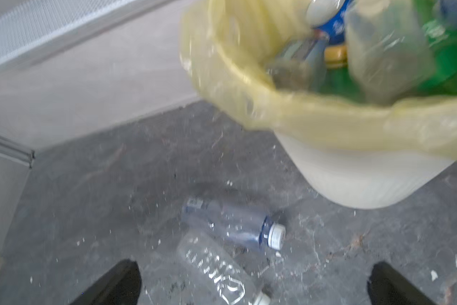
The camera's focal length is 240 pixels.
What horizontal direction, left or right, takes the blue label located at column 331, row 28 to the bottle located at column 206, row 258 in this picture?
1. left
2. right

1

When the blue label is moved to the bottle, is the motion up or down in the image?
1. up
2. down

2

